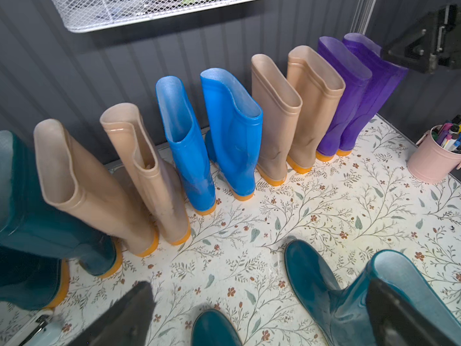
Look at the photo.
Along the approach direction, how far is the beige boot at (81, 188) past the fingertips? ~0.172 m
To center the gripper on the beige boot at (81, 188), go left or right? left
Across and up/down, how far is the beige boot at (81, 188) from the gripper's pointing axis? left by 0.223 m, then down by 0.061 m
